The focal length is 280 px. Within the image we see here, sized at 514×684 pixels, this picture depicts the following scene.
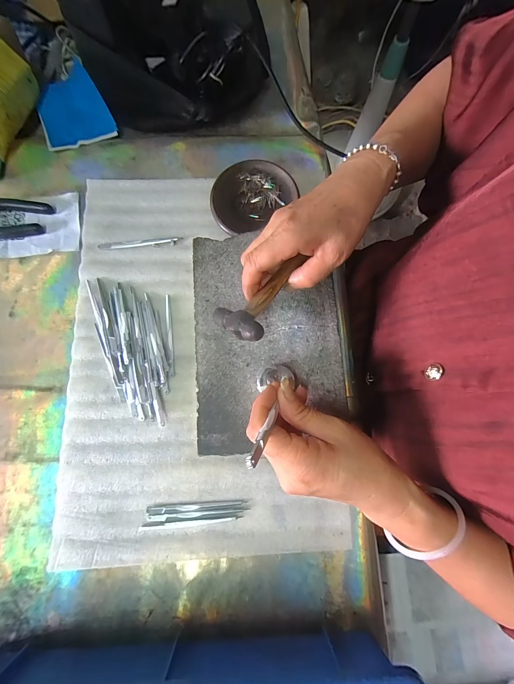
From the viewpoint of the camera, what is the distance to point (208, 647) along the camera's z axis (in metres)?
0.268

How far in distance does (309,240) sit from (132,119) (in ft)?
1.231

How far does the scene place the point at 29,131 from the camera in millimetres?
408

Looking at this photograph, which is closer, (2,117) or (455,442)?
(455,442)

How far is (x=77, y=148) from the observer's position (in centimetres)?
38.9

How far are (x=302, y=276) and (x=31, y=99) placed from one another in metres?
0.494

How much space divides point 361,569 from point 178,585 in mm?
197

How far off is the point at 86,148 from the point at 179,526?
50.7 cm

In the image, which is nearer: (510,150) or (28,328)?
(510,150)

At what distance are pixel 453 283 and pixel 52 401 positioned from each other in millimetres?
417

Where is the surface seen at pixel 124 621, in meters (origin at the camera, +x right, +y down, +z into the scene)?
(-0.137, 0.290, 0.287)

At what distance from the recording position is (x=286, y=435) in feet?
0.643

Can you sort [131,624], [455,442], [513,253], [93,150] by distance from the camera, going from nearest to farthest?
[513,253], [455,442], [131,624], [93,150]

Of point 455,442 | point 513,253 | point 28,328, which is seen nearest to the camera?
point 513,253

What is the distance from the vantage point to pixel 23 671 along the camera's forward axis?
0.241 m

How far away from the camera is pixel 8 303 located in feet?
1.143

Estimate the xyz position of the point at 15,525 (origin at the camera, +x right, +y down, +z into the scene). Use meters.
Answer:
(-0.263, 0.200, 0.302)

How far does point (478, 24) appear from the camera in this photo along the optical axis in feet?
0.809

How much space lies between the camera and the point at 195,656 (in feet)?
0.827

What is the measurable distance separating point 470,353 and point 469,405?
3.6cm

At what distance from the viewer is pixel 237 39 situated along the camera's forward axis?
36.1 cm

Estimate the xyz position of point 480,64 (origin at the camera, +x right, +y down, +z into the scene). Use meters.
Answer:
(0.192, -0.239, 0.239)

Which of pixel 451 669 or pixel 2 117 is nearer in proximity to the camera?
pixel 2 117
